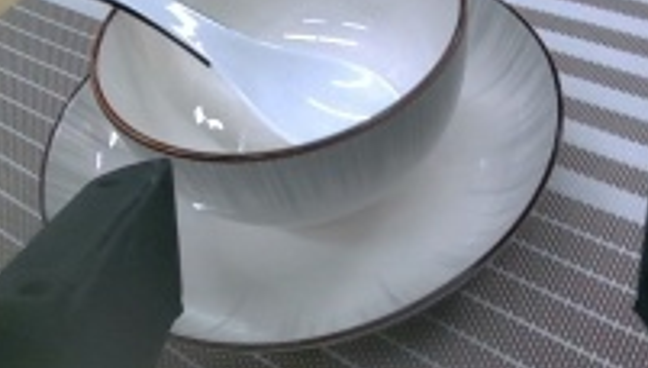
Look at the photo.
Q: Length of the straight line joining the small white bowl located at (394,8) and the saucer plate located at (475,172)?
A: 0.062 m
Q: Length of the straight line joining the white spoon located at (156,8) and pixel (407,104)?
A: 0.099 m
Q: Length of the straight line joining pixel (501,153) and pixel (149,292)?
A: 0.182 m
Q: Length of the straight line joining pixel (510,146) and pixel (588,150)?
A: 0.033 m
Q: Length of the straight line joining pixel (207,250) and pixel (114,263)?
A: 0.178 m
